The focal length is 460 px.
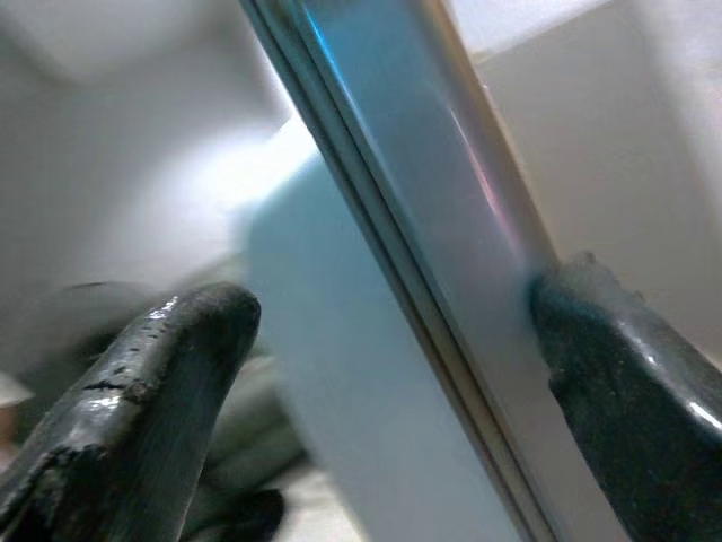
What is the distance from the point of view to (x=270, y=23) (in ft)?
0.30

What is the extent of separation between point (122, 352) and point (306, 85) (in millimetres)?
63

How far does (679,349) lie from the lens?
0.07 m

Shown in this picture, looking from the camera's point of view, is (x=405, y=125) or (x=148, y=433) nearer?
(x=148, y=433)

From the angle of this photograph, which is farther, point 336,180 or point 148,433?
point 336,180

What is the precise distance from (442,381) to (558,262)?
0.124ft

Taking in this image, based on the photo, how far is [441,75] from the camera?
9.3 centimetres

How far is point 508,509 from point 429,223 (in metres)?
0.07

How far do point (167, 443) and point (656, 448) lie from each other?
0.07 metres

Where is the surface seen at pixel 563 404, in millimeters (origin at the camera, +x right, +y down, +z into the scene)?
(38, 26, 85)

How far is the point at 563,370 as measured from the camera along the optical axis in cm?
8.5

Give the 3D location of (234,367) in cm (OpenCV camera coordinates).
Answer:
(-2.6, 2.0, 9.3)

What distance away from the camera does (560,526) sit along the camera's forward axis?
105 mm

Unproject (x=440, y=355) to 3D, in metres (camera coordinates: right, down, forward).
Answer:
(0.019, 0.020, 0.106)

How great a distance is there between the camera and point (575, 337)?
7.9cm

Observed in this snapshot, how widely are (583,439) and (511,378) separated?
0.02 m

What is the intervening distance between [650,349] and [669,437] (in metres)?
0.01

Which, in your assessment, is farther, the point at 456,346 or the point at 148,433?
the point at 456,346

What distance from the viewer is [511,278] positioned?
9.7 cm

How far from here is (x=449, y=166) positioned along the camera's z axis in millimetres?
95

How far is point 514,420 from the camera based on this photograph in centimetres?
10.2
